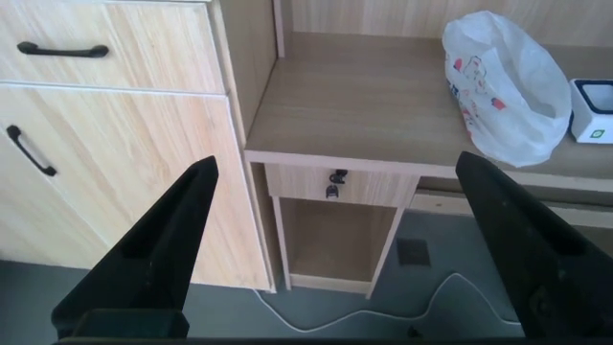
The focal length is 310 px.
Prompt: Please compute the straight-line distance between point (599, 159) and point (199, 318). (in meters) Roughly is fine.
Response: That's roughly 1.16 m.

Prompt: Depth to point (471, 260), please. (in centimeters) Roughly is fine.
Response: Roughly 117 cm.

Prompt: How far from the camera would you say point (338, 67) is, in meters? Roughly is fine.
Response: Somewhere near 0.72 m.

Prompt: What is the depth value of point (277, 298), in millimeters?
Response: Roughly 1115 mm from the viewpoint.

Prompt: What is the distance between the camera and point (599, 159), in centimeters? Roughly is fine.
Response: Close to 54 cm.

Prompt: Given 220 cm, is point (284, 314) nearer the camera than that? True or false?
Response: True

